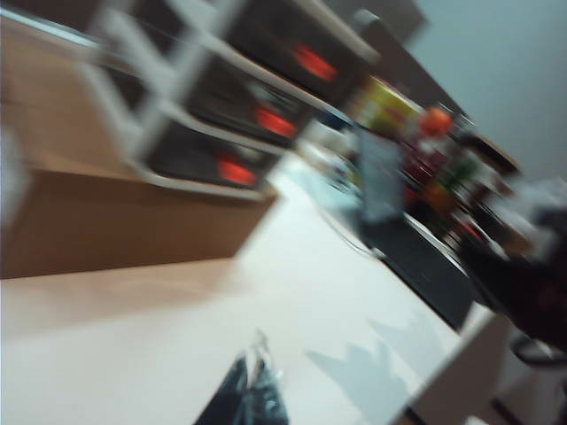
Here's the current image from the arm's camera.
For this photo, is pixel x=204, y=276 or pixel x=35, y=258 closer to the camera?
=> Pixel x=35, y=258.
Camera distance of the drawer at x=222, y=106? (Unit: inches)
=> 11.0 inches.
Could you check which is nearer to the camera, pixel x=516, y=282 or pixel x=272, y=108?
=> Pixel x=272, y=108.
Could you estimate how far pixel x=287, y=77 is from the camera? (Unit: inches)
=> 11.6 inches.
